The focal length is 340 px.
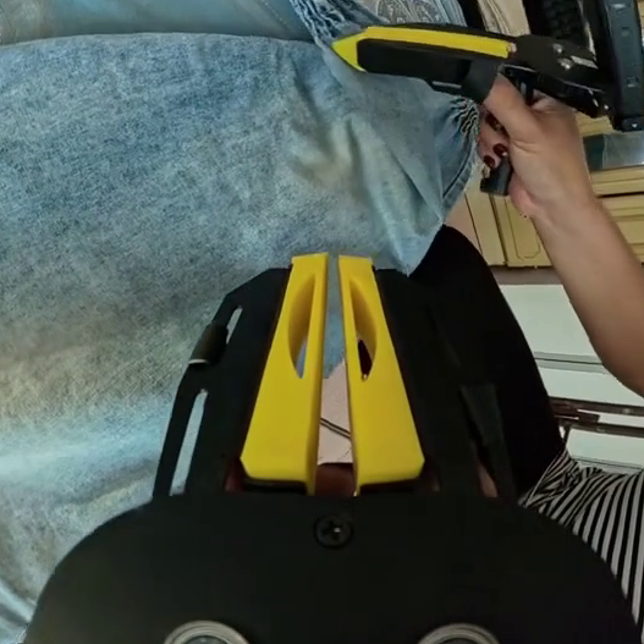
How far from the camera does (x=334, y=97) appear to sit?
28.0 cm

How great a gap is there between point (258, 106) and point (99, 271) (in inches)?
6.93

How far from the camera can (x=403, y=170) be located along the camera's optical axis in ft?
1.14

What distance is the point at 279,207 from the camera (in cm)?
26.4

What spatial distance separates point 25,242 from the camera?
15.8cm

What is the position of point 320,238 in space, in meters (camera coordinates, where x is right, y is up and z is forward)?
(-0.001, 0.072, 0.292)

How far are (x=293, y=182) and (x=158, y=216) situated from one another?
0.380 ft

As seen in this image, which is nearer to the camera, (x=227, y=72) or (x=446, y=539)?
(x=446, y=539)

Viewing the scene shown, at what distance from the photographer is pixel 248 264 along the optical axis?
25.5 centimetres

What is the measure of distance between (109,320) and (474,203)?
6.275ft

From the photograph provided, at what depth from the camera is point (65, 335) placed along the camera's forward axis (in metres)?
0.18

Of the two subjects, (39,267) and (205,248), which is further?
(205,248)

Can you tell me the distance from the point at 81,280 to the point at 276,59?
24.1 centimetres

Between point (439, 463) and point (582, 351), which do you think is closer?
point (439, 463)

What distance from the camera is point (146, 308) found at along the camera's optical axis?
215mm

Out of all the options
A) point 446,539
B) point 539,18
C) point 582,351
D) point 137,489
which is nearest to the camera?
point 446,539

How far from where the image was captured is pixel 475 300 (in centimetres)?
42.3

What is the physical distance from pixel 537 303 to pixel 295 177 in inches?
79.27

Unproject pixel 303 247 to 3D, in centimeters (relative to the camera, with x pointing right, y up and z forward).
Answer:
(-1.6, 6.2, 28.2)

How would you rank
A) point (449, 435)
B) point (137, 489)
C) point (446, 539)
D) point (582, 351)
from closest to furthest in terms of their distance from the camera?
point (446, 539) → point (449, 435) → point (137, 489) → point (582, 351)

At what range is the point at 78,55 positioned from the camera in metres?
0.15

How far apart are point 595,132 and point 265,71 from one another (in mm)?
1632

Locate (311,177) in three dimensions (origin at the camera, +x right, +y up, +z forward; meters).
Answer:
(-0.010, 0.124, 0.278)
